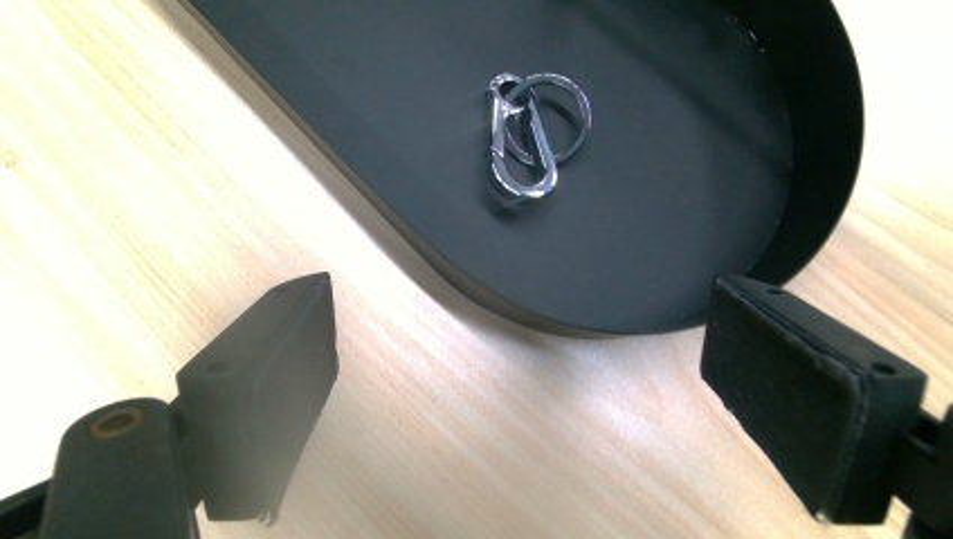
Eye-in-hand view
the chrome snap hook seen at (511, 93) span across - 32 mm
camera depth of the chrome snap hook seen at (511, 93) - 168 mm
